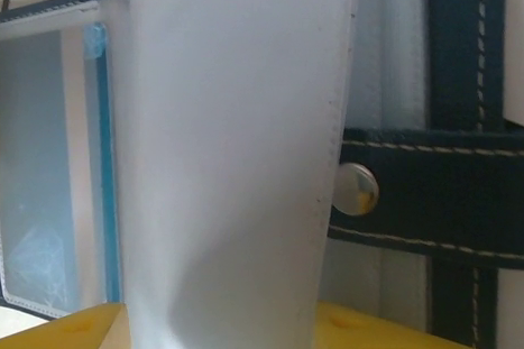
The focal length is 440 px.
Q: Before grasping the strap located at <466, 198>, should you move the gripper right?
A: Yep.
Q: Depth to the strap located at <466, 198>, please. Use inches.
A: Looks like 2.8 in.
